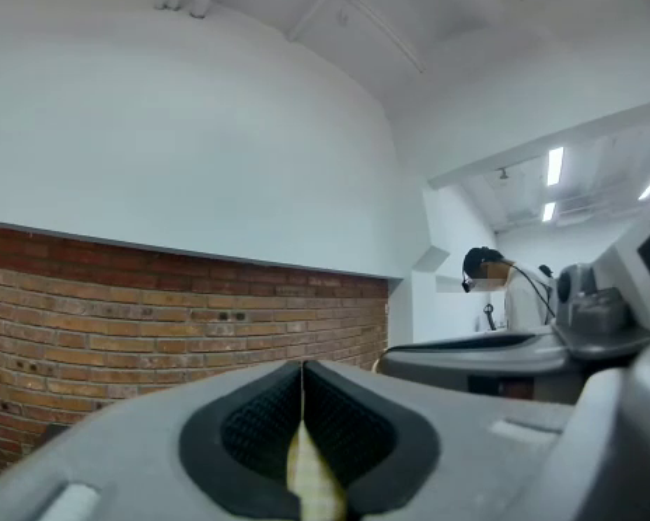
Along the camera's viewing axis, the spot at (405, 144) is 1.63m out.
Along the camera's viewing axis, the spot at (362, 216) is 1.25m out.
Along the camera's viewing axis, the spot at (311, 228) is 0.98m out.
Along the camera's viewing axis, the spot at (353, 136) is 1.33m out.
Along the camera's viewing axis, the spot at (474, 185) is 3.17m out.
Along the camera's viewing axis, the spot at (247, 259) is 0.77m out.
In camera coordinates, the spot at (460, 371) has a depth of 0.08m.
